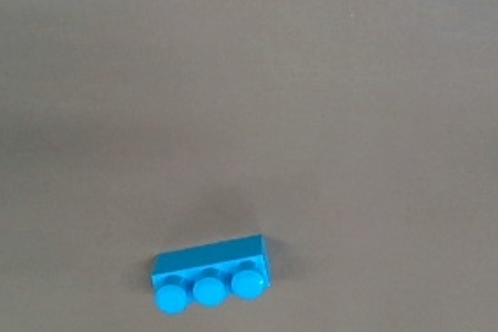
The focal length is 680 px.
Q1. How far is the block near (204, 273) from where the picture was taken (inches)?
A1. About 21.9 inches.

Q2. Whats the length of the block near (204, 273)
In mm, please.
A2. Around 96 millimetres long.

